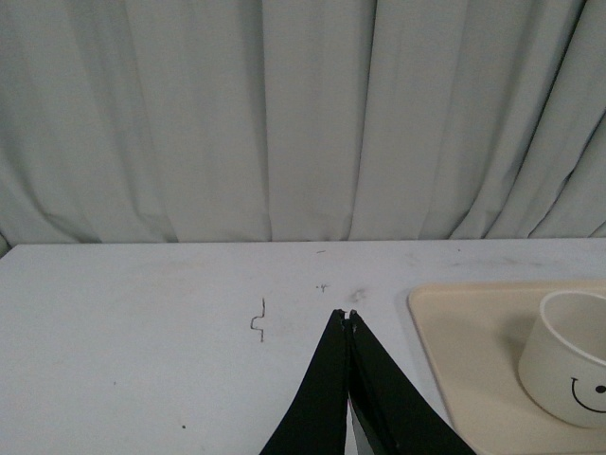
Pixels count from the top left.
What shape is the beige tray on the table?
It looks rectangular with rounded corners.
how far away is pixel (98, 135) from the camera in this shot
Give it in centimetres. No need to be exact.
46
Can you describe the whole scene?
A white tabletop with a few dark marks stands in front of pale grey curtains. On the right, a white cup with a face drawn on it lies tipped over on a beige tray. Dark gripper fingers reach in from the bottom of the view.
distance camera the plate @ (464, 342)
Give it in centimetres. No need to be exact.
41
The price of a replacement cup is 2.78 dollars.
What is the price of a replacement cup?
2.78 dollars
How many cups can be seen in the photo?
There is one cup in the photo.
Estimate depth: the mug @ (568, 355). Give it in centimetres. No need to be exact.
30
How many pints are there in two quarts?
There are four pints in two quarts.
